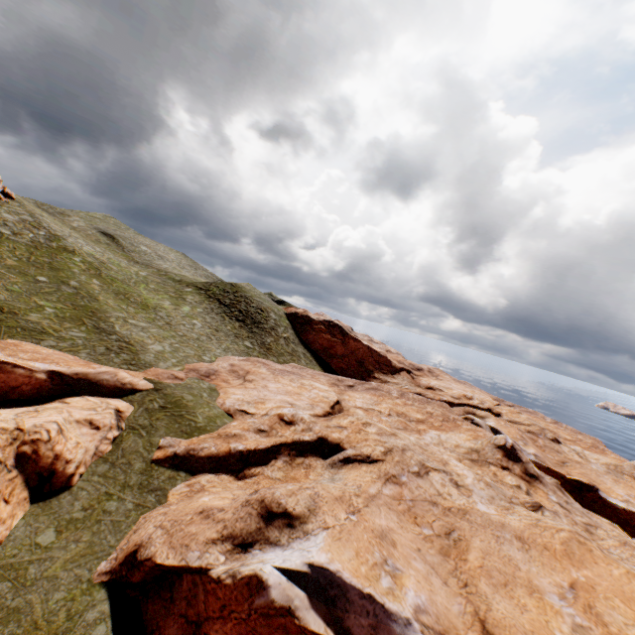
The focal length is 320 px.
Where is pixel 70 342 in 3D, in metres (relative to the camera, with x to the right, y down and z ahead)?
(-20.40, 2.09, 26.27)

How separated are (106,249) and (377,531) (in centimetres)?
6472

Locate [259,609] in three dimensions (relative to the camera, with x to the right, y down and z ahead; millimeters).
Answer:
(-2037, 10253, 11141)

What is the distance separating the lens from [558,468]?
40188 millimetres

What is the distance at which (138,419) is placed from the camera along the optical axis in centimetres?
2253

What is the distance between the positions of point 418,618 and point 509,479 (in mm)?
22206

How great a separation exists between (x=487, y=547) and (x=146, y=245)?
78.9 metres

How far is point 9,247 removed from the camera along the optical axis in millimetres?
34281

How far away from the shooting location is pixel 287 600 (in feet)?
37.6

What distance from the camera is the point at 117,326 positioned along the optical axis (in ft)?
103

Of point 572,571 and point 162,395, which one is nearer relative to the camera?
point 572,571

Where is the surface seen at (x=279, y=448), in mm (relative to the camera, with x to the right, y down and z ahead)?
(-2745, 9446, 22812)

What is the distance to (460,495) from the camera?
22.5 m

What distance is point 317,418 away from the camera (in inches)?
1174

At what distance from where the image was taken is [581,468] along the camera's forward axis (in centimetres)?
4338

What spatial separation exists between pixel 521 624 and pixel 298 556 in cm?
1002

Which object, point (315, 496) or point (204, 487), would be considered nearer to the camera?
point (315, 496)

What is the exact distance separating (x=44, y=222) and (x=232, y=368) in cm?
3472

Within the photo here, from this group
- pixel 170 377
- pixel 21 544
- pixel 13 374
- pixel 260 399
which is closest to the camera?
pixel 21 544

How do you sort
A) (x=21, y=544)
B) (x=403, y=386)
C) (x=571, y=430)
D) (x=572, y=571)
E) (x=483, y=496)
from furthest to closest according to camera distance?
(x=571, y=430) > (x=403, y=386) > (x=483, y=496) > (x=572, y=571) > (x=21, y=544)

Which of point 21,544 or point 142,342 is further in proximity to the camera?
point 142,342

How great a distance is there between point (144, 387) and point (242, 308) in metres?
27.9

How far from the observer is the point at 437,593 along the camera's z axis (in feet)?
47.5
